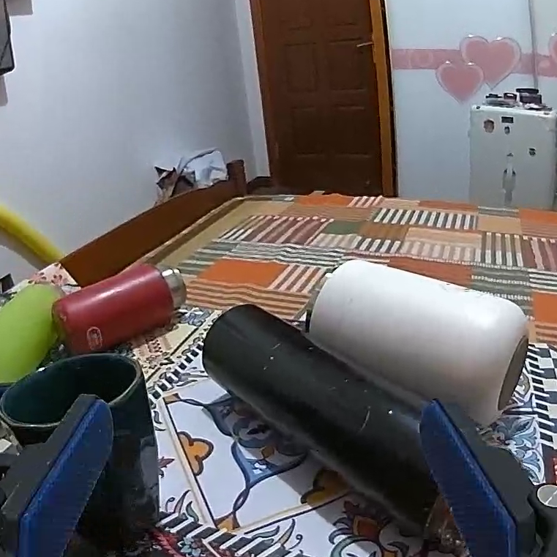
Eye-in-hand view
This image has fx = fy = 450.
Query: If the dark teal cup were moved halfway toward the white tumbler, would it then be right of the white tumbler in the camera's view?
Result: no
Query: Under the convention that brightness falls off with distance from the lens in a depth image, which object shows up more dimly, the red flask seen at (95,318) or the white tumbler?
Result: the red flask
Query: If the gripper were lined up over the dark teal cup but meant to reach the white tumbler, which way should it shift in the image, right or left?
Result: right
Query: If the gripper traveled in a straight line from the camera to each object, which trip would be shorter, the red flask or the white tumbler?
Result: the white tumbler
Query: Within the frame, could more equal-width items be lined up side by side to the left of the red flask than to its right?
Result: no
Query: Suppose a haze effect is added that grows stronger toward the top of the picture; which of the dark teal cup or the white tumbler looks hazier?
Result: the white tumbler
